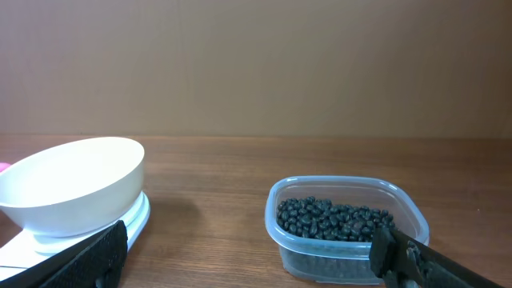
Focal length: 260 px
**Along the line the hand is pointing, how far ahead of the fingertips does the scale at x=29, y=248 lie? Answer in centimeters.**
15.7

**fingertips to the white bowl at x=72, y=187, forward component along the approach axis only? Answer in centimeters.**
23.9

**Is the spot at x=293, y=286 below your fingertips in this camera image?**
yes

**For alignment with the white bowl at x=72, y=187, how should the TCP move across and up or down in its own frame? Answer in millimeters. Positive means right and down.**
[-264, 142]

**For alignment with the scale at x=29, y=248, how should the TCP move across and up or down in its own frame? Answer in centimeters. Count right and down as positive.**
[-27.3, 17.4]

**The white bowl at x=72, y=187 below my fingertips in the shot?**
no

